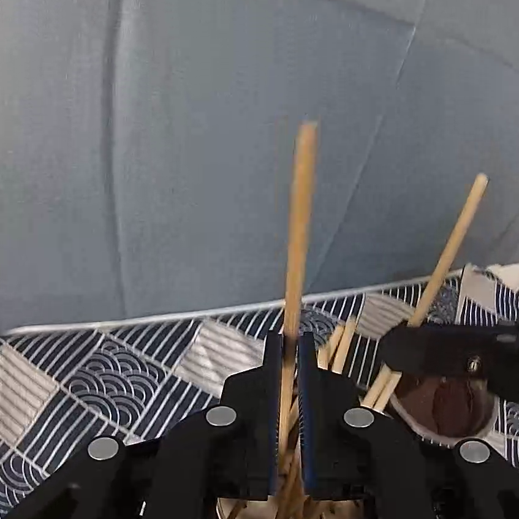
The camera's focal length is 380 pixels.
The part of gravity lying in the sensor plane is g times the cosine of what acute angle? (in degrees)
42
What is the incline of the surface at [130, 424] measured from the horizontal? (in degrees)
0
